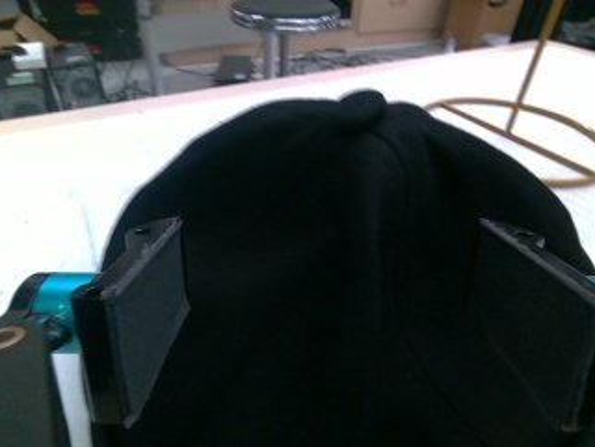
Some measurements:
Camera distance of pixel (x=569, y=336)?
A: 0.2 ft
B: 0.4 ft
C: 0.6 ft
A
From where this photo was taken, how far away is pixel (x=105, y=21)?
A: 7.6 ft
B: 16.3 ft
A
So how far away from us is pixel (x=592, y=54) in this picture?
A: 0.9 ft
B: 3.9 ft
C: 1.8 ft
C
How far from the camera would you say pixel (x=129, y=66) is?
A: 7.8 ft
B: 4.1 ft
A
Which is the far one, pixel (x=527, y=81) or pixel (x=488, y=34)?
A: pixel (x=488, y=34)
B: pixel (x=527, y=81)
A
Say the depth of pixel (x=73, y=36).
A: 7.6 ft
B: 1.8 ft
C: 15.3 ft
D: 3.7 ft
A
